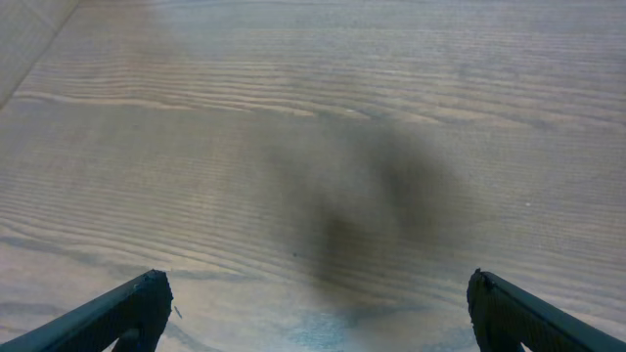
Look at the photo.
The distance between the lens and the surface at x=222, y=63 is 41.9 cm.
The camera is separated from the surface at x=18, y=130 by 42.0 cm.
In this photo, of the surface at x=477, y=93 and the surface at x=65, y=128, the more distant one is the surface at x=65, y=128.
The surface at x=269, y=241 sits 30.1 cm from the camera.
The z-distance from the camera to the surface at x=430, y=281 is 26.6 cm.
